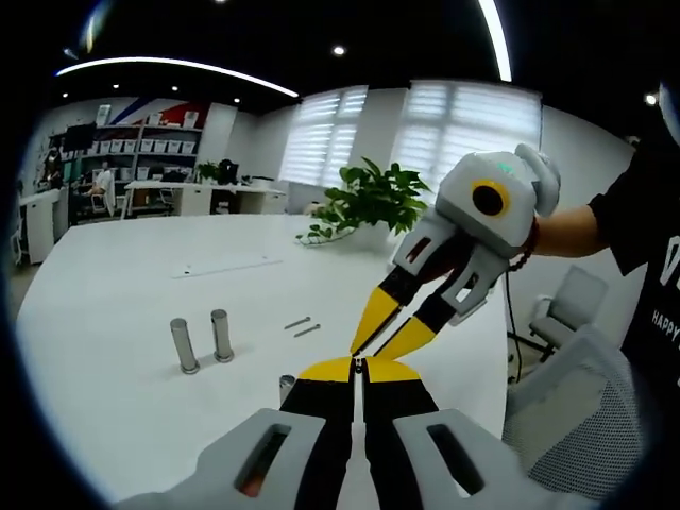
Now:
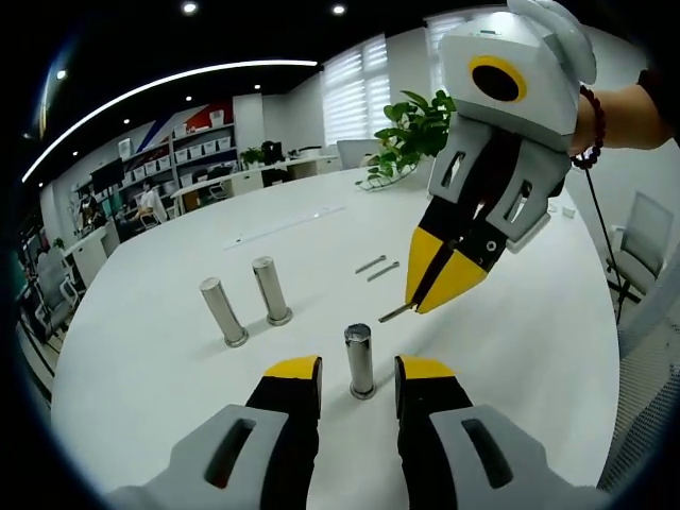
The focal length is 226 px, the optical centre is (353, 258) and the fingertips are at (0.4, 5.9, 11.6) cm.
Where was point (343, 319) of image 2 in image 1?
[276, 368]
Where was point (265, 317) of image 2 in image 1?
[212, 353]
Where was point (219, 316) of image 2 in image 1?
[180, 346]
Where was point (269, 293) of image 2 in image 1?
[220, 339]
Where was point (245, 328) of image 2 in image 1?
[197, 360]
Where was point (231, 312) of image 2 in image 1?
[189, 346]
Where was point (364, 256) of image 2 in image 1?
[293, 314]
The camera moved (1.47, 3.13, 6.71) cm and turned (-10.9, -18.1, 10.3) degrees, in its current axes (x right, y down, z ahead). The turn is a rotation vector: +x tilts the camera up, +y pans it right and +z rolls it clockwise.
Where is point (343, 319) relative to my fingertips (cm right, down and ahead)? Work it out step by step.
Match in image 1: (276, 368)
Lens distortion: too large to triangulate
Estimated depth ≈ 20.5 cm
Right of the camera = (x − centre x) × depth ÷ focal length = (343 − 353) × 20.5 ÷ 226 = -0.9 cm
Down from the camera = (y − centre y) × depth ÷ focal length = (319 − 258) × 20.5 ÷ 226 = 5.5 cm
Offset = (right, down, depth) − fingertips = (-0.9, 5.5, 20.5) − (0.4, 5.9, 11.6) = (-1.3, -0.4, 8.9) cm
Between the fingers? no
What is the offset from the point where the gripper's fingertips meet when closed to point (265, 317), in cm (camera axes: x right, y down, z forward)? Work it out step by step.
Match in image 1: (212, 353)
Lens distortion: too large to triangulate
Estimated depth ≈ 21.0 cm
Right of the camera ≈ -8.9 cm
Down from the camera ≈ 5.9 cm
Offset = (right, down, depth) − fingertips = (-8.9, 5.9, 21.0) − (0.4, 5.9, 11.6) = (-9.3, 0.0, 9.4) cm
Between the fingers? no
